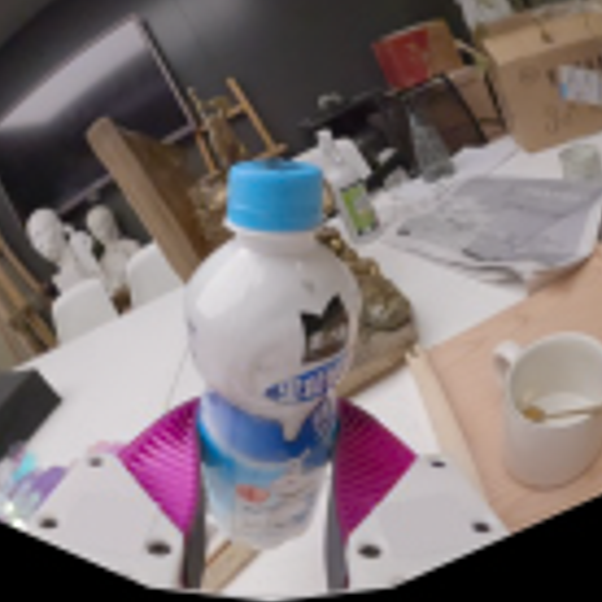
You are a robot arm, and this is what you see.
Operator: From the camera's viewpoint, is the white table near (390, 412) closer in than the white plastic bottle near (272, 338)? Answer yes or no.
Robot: no
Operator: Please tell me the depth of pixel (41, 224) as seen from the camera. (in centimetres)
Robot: 198.3 centimetres
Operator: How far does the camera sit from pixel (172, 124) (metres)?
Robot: 2.035 metres
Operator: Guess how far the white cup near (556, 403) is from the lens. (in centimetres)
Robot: 24.9 centimetres
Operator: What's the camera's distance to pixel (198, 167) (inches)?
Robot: 86.6 inches
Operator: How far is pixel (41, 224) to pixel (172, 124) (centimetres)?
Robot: 107.0 centimetres
